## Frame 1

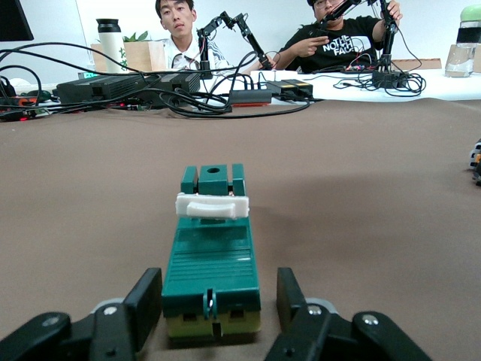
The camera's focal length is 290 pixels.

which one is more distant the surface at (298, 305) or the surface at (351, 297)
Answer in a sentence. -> Between the surface at (298, 305) and the surface at (351, 297), the object deeper in the scene is the surface at (351, 297).
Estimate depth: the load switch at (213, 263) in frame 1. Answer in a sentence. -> The estimated depth of the load switch at (213, 263) in frame 1 from the camera is 140 millimetres.
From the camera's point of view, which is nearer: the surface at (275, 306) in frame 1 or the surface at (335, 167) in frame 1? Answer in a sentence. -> Depth-wise, of the surface at (275, 306) in frame 1 and the surface at (335, 167) in frame 1, the nearer is the surface at (275, 306) in frame 1.
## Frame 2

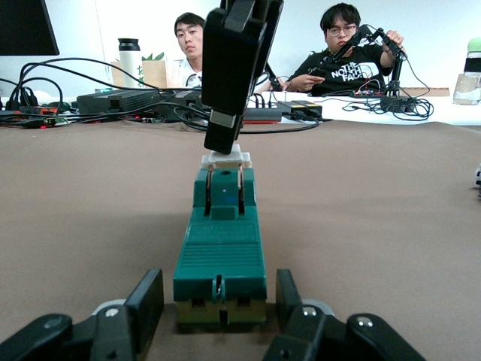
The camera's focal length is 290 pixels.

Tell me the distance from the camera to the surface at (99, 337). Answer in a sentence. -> The estimated depth of the surface at (99, 337) from the camera is 94 millimetres.
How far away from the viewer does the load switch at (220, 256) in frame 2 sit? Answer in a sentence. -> The distance from the camera to the load switch at (220, 256) in frame 2 is 145 millimetres.
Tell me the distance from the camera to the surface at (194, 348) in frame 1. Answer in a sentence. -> The surface at (194, 348) in frame 1 lies at roughly 132 millimetres from the camera.
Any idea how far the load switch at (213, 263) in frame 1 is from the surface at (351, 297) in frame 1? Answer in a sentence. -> Going straight from the load switch at (213, 263) in frame 1 to the surface at (351, 297) in frame 1 covers 77 millimetres.
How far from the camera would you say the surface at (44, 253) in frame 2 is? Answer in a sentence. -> The distance between the camera and the surface at (44, 253) in frame 2 comes out to 199 millimetres.
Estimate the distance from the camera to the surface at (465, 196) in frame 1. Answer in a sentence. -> The camera is separated from the surface at (465, 196) in frame 1 by 246 millimetres.
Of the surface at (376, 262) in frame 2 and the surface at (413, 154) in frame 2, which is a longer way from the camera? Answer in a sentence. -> Comparing the surface at (376, 262) in frame 2 with the surface at (413, 154) in frame 2, the object at greater depth is the surface at (413, 154) in frame 2.
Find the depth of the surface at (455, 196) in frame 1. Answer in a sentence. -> Seen from the camera, the surface at (455, 196) in frame 1 lies at a depth of 245 millimetres.
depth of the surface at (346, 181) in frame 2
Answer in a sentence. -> The surface at (346, 181) in frame 2 appears at a camera distance of 320 millimetres.
